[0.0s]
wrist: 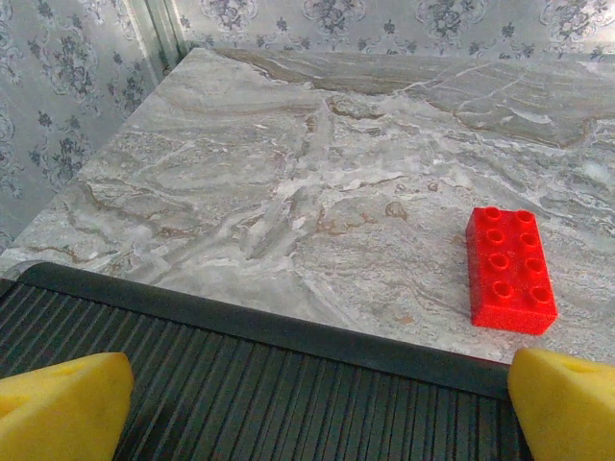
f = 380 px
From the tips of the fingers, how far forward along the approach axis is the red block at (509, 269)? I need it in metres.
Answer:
About 0.089 metres, forward only.
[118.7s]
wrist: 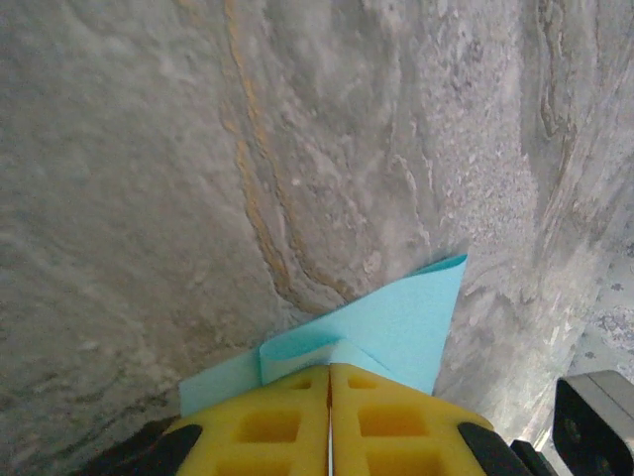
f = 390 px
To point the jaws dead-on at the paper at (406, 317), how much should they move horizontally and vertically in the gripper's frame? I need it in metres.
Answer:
Move 0.023 metres right and 0.002 metres up to align with the paper at (406, 317).
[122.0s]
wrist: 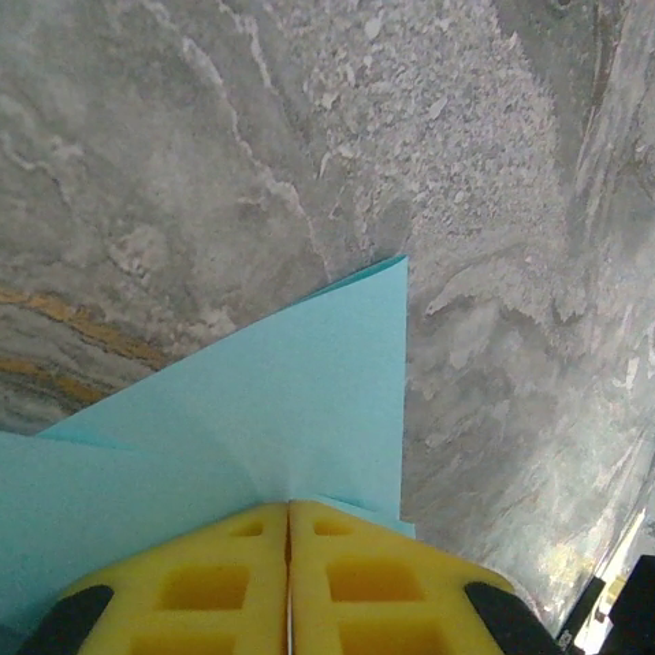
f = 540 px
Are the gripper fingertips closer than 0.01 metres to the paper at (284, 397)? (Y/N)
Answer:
N.
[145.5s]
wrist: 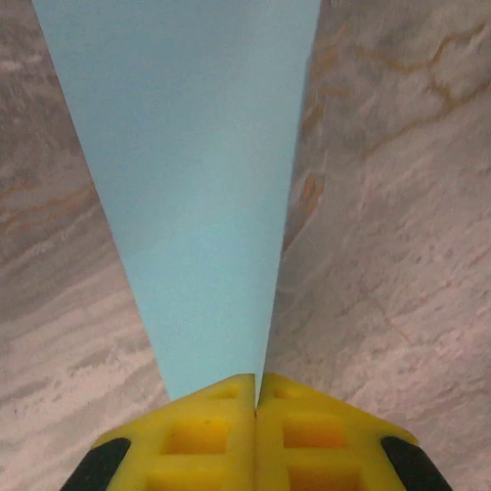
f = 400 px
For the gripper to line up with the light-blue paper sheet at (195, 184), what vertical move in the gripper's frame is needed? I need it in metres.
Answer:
Moving 0.037 metres up aligns it.
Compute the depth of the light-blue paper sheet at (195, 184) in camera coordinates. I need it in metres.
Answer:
0.117 metres.
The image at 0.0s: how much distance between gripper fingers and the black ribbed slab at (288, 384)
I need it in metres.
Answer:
0.019 metres away.
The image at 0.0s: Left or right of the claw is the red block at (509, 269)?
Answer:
From what I can see, right.
